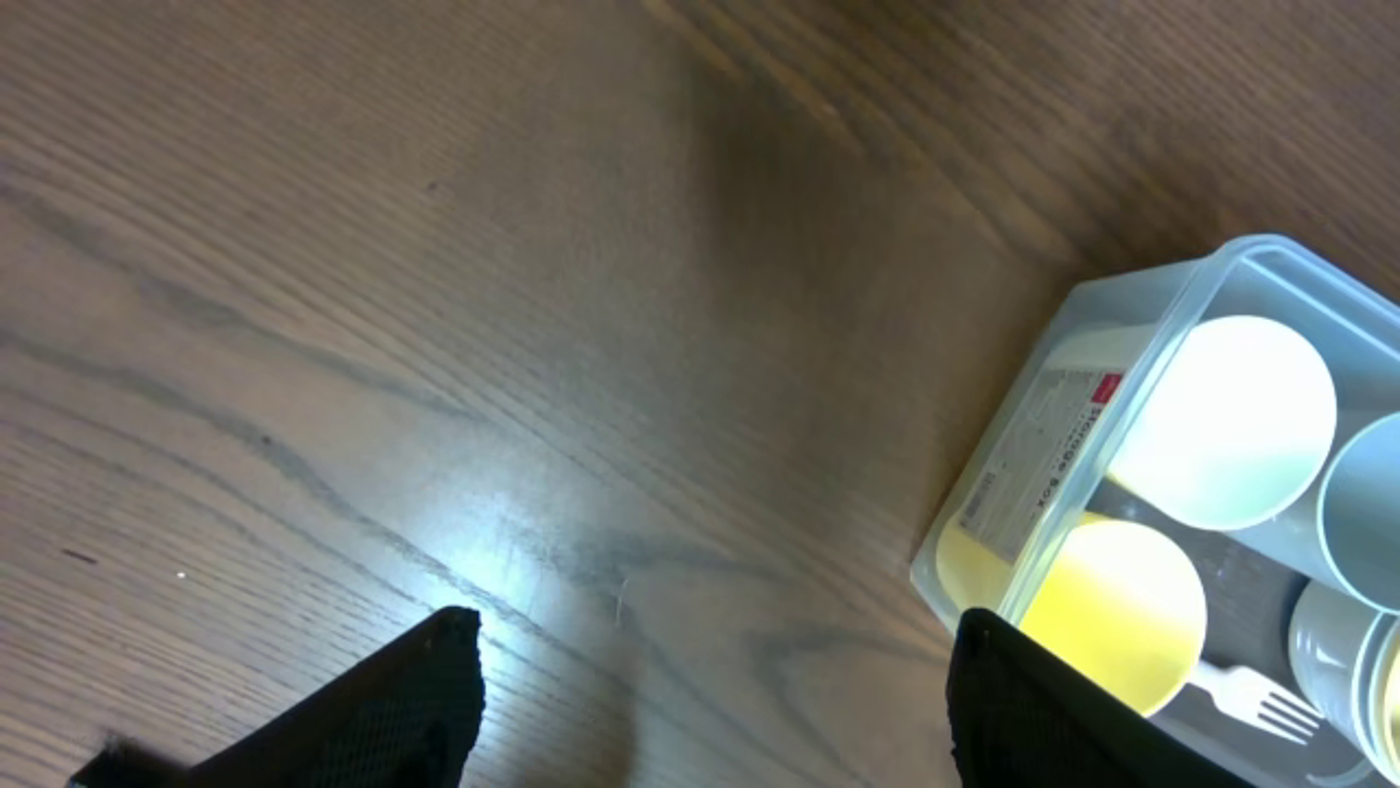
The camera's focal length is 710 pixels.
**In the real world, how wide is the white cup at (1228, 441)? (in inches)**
Maybe 2.5 inches.

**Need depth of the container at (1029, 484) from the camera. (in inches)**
That's 10.4 inches.

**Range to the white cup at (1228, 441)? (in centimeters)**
It's roughly 24.6 centimeters from the lens.

